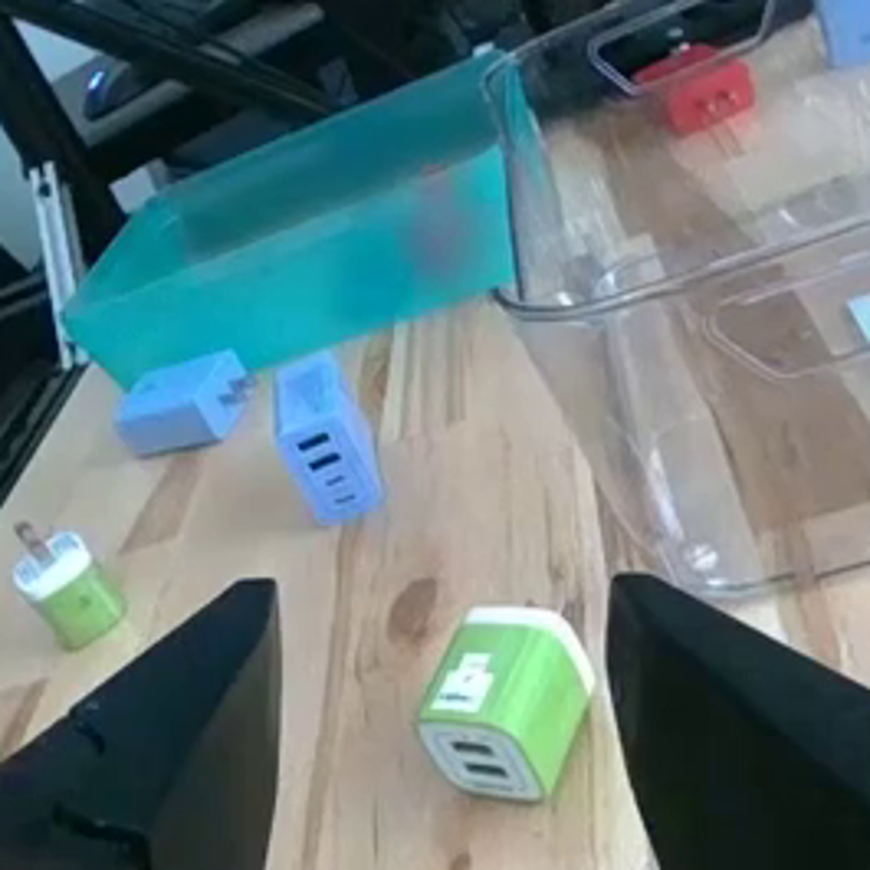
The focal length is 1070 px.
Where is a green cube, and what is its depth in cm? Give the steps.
Position in the image: (503, 704)
Edge pixels: (466, 792), (547, 613)
Size in pixels = √((547 - 466)² + (792 - 613)²) = 196 px
True size ≈ 5.1 cm
Depth = focal length · true size / size in pixels = 1070 · 5.1 / 196 = 27.8 cm
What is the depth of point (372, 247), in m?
0.52
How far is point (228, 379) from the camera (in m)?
0.54
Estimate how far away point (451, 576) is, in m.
0.36
